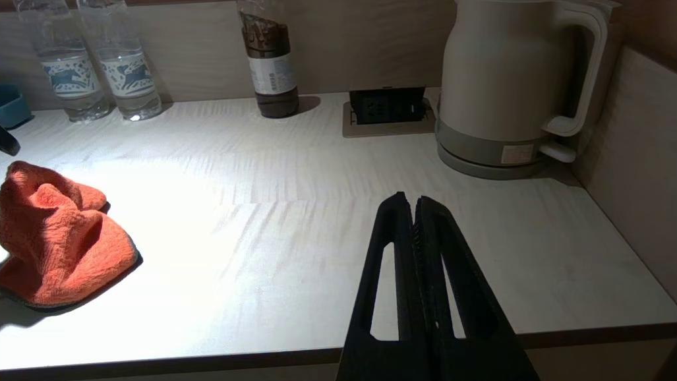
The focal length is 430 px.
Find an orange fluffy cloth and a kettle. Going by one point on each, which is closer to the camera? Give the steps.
Orange fluffy cloth: pixel (68, 245), depth ≈ 36.5 cm
Kettle: pixel (508, 59), depth ≈ 41.8 cm
Depths: 36.5 < 41.8
Closer: orange fluffy cloth
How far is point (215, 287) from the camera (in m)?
0.377
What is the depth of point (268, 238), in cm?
42.7
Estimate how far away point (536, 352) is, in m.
0.342
